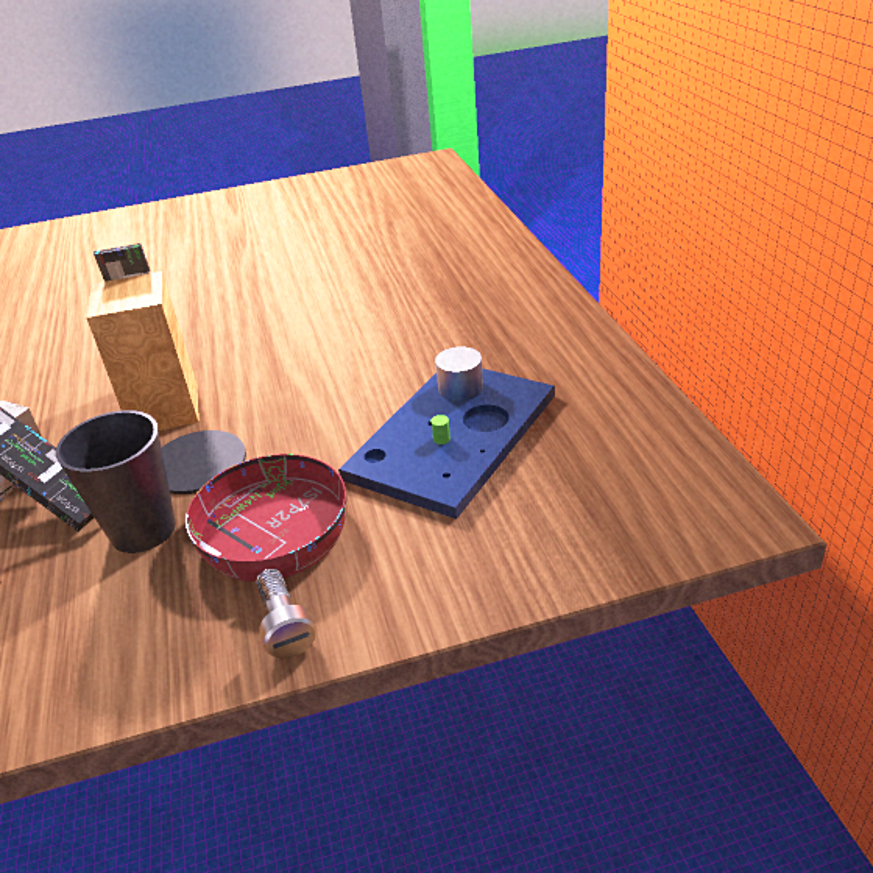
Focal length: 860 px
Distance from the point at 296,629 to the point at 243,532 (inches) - 5.6 inches
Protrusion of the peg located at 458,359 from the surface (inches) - 1.3 inches
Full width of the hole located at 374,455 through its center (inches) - 0.8 inches
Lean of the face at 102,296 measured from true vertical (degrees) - 90°
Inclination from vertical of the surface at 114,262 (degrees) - 12°
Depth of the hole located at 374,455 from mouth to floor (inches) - 0.3 inches
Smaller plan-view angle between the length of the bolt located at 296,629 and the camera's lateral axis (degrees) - 67°
